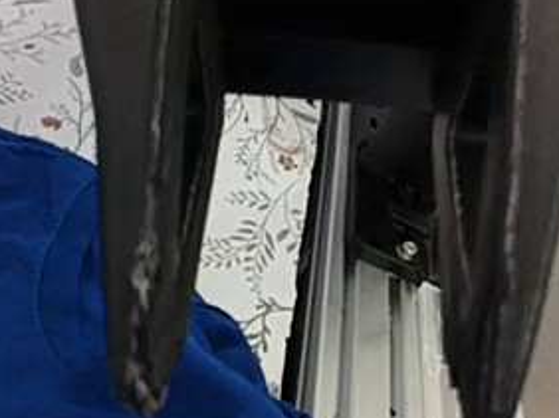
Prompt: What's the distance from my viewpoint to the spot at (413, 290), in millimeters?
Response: ~386 mm

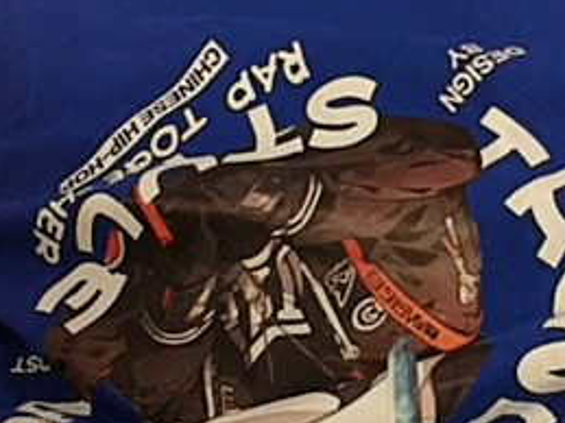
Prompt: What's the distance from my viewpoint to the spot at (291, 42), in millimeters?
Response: ~291 mm

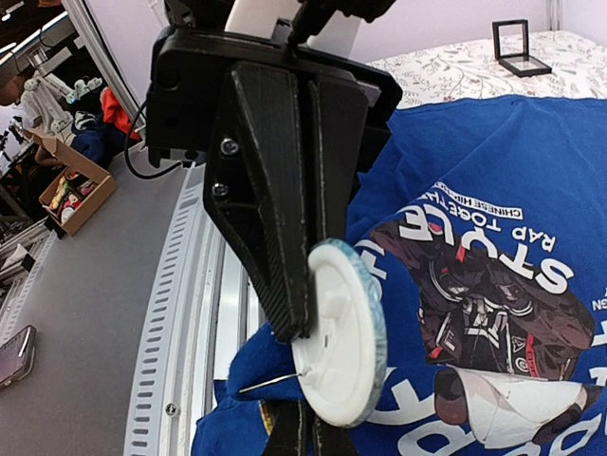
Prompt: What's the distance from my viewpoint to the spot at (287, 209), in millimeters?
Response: ~80 mm

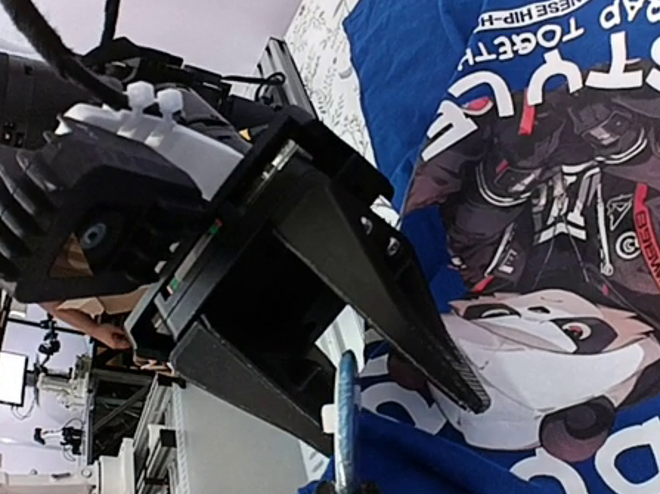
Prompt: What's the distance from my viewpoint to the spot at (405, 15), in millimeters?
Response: ~359 mm

